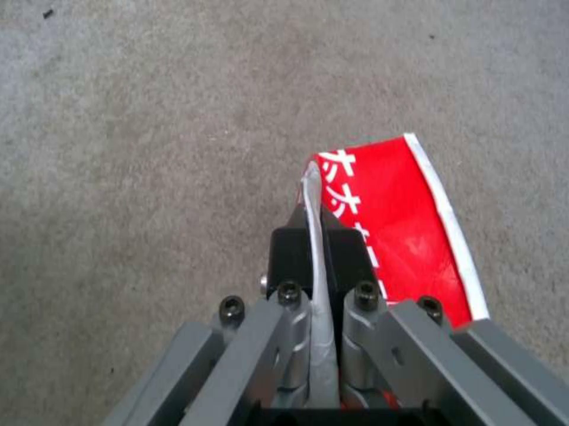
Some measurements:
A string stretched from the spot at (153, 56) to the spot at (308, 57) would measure 16cm.
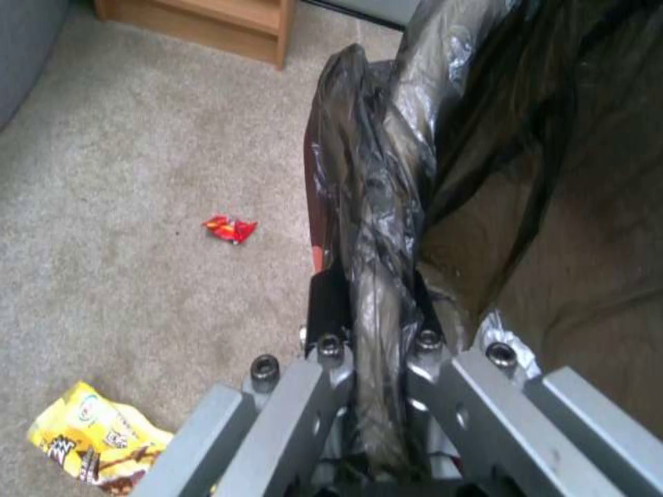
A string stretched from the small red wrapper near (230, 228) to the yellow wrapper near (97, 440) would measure 26cm.
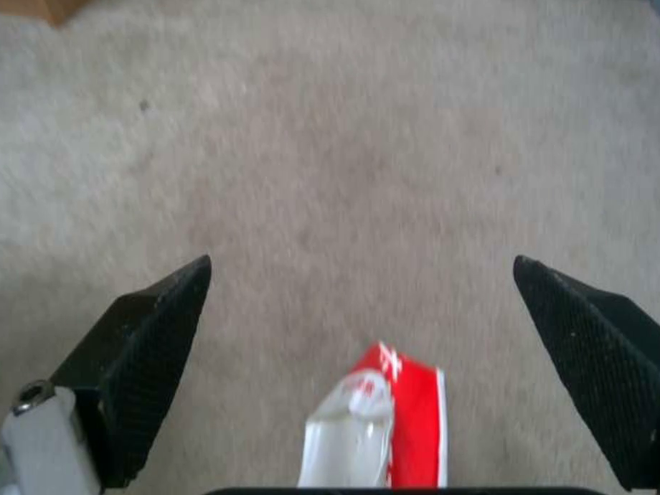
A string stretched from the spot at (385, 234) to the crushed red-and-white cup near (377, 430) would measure 17cm.
